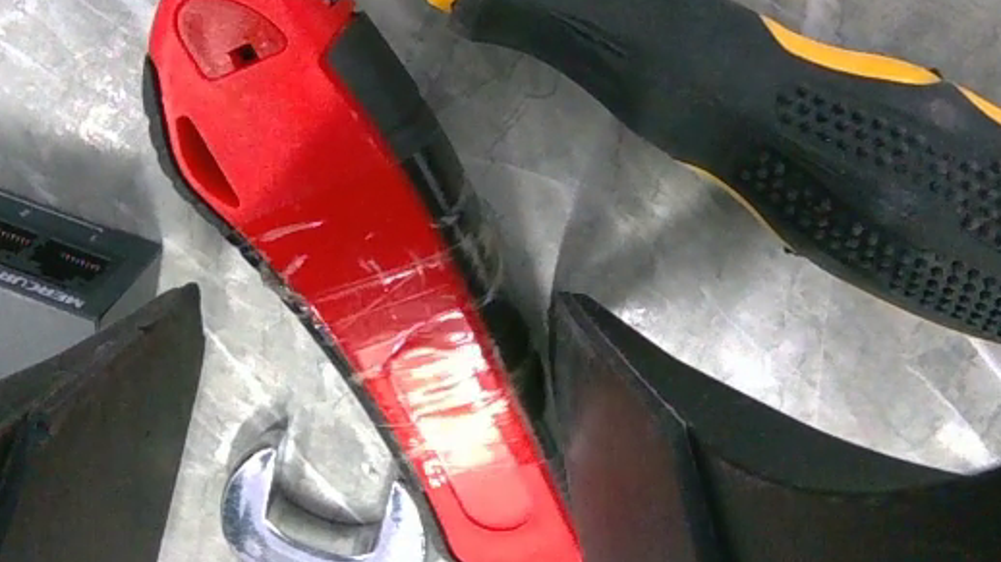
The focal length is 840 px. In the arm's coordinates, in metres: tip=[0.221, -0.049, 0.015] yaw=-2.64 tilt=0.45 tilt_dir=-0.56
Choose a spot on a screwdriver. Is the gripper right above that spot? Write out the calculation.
Screwdriver: at (909, 188)
Going straight down, the gripper lands at: (377, 307)
Offset right in the picture: about 0.072 m
Offset up in the picture: about 0.040 m
Picture right, in the arm's axes = (cos(yaw), sin(yaw)) = (cos(-2.64), sin(-2.64)) = (-0.877, -0.481)
Picture up, in the arm's axes = (-sin(yaw), cos(yaw)) = (0.481, -0.877)
Move = offset right * picture right + offset up * picture up = 0.072 * (-0.877, -0.481) + 0.040 * (0.481, -0.877) = (-0.044, -0.070) m
Target = tip + move = (0.221, -0.049) + (-0.044, -0.070) = (0.177, -0.119) m
Distance to move = sqrt((-0.044)^2 + (-0.070)^2) = 0.083 m
Lined up (within 0.02 m)? 0.083 >= 0.02, so no
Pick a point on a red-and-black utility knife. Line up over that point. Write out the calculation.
Red-and-black utility knife: at (300, 140)
Going straight down, the gripper lands at: (377, 307)
Offset right in the picture: about -0.006 m
Offset up in the picture: about 0.039 m
Picture right, in the arm's axes = (cos(yaw), sin(yaw)) = (cos(-2.64), sin(-2.64)) = (-0.877, -0.481)
Picture up, in the arm's axes = (-sin(yaw), cos(yaw)) = (0.481, -0.877)
Move = offset right * picture right + offset up * picture up = -0.006 * (-0.877, -0.481) + 0.039 * (0.481, -0.877) = (0.024, -0.031) m
Target = tip + move = (0.221, -0.049) + (0.024, -0.031) = (0.245, -0.080) m
Distance to move = sqrt(0.024^2 + (-0.031)^2) = 0.039 m
Lined up before moving (within 0.02 m)? 0.039 >= 0.02, so no
